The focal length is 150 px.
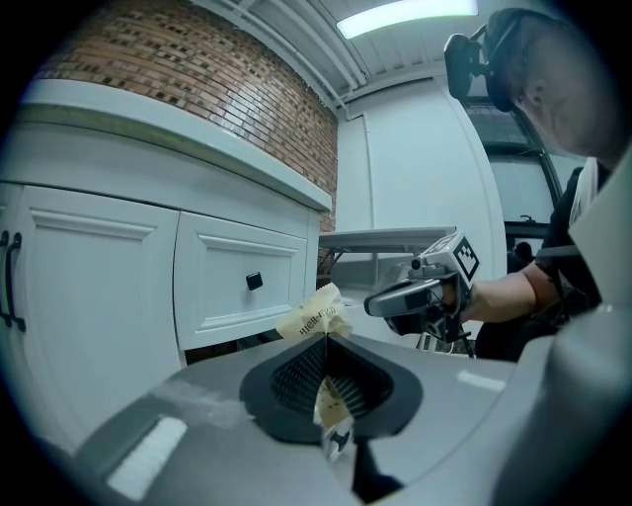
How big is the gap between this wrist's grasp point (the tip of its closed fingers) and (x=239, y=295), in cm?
22.1

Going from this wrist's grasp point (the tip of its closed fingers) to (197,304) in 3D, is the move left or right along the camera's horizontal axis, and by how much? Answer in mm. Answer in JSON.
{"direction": "left", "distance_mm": 206}

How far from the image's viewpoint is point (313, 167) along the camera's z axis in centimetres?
112.5

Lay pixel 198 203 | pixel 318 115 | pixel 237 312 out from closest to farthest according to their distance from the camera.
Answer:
pixel 198 203 → pixel 237 312 → pixel 318 115

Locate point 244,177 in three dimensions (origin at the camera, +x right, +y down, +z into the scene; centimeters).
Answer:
(-14.8, -15.4, 26.1)

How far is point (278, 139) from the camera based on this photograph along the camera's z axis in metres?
0.838

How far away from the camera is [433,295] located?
17.2cm

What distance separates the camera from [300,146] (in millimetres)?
1001

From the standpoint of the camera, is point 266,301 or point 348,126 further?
point 348,126

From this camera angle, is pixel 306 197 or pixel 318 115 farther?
pixel 318 115

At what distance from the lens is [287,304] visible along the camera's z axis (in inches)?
14.16

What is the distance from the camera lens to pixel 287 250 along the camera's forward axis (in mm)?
352

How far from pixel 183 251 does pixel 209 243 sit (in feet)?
0.146

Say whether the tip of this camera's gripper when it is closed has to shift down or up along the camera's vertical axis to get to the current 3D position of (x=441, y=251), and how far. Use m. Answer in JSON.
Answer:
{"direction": "up", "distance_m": 0.058}

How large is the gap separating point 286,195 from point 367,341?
348 millimetres

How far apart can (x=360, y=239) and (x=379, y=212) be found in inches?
24.81

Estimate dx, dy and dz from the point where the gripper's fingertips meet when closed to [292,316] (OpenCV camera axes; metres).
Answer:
(-0.030, 0.001, 0.013)

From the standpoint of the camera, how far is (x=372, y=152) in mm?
1212

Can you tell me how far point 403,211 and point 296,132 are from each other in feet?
3.388

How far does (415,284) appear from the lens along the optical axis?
0.636ft

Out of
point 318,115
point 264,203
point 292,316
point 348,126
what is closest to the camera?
point 292,316

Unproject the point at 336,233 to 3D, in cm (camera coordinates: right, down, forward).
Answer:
(7.8, -9.2, 65.8)

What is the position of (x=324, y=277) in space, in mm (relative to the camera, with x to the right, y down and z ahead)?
(42, 173, 1109)

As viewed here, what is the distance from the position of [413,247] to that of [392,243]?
0.191m

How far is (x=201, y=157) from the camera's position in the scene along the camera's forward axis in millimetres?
186

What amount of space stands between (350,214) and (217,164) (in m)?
1.184
